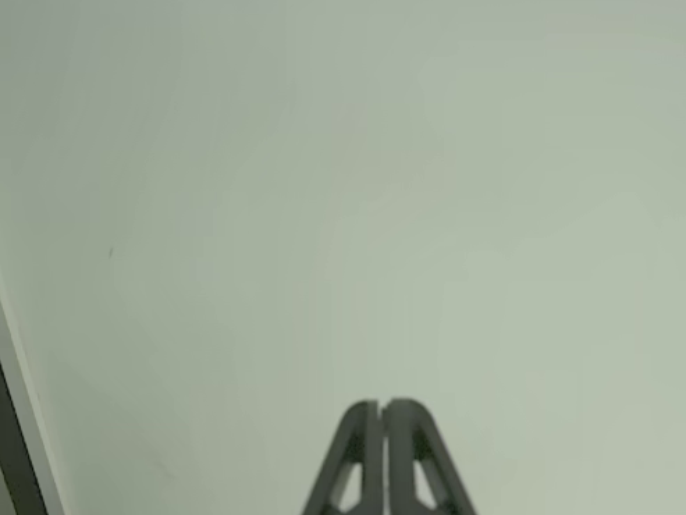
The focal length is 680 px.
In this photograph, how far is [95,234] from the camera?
2.413 ft

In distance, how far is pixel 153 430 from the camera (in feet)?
2.682

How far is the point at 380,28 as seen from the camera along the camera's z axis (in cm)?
64.8

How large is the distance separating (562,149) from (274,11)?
298mm

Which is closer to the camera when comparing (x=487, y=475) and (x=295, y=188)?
(x=295, y=188)

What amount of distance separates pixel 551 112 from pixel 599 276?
0.588ft

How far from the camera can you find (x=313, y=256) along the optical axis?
72.7 cm

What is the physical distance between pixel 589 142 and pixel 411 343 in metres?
0.275

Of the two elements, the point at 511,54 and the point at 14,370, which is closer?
the point at 511,54

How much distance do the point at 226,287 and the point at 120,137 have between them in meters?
0.182

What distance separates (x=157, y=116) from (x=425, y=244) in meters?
0.291

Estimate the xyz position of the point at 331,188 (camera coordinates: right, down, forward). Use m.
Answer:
(-0.009, -0.067, 0.701)

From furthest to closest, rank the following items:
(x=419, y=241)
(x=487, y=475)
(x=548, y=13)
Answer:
(x=487, y=475), (x=419, y=241), (x=548, y=13)

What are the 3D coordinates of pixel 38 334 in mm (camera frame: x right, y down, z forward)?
(-348, 89, 783)

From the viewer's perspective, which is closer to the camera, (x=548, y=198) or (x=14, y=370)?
(x=548, y=198)

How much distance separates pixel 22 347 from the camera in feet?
2.592

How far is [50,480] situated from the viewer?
845mm

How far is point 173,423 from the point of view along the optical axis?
0.813 m

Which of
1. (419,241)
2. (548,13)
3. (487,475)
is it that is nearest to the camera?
(548,13)

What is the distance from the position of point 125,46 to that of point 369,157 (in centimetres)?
24.7

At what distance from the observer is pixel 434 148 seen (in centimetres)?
68.0

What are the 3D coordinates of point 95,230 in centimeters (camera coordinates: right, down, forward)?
(-25.9, -2.7, 73.5)

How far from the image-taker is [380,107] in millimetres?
671
